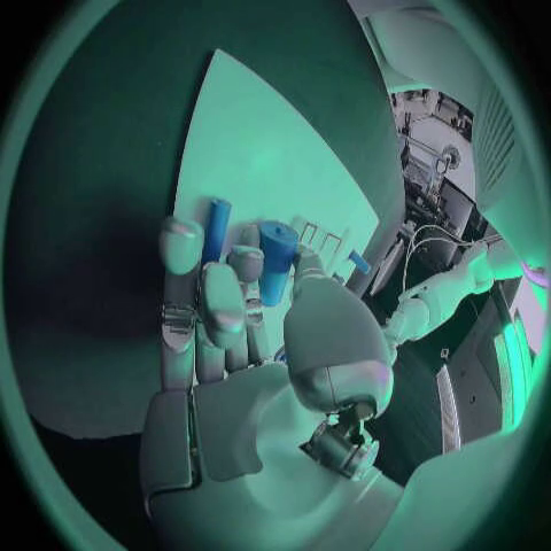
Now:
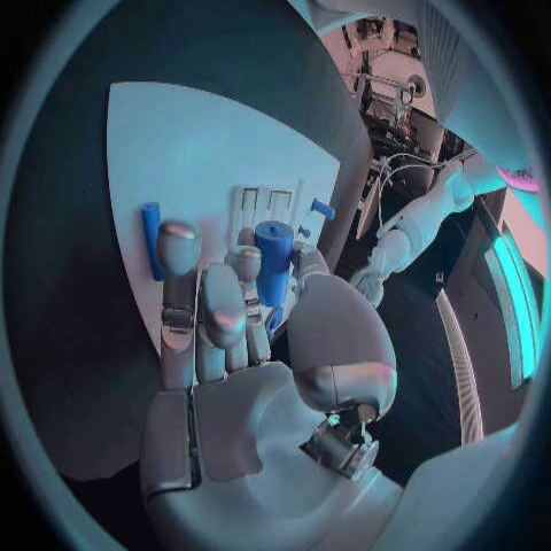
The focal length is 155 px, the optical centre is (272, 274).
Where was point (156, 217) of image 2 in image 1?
[225, 218]
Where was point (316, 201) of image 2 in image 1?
[354, 251]
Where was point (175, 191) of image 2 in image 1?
[246, 197]
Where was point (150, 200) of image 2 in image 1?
[220, 196]
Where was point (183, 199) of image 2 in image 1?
[251, 208]
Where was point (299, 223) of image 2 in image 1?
[335, 267]
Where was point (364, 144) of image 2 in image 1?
[400, 207]
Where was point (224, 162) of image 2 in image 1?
[296, 189]
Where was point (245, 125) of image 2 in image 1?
[320, 161]
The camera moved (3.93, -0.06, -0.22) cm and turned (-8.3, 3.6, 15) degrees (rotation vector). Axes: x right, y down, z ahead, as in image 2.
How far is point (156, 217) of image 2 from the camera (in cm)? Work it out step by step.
Match in image 1: (225, 218)
Lens distortion: too large to triangulate
Depth by eye ≈ 8.8 cm
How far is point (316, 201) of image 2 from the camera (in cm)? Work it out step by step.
Match in image 1: (354, 251)
Lens distortion: too large to triangulate
Depth by eye ≈ 27.1 cm
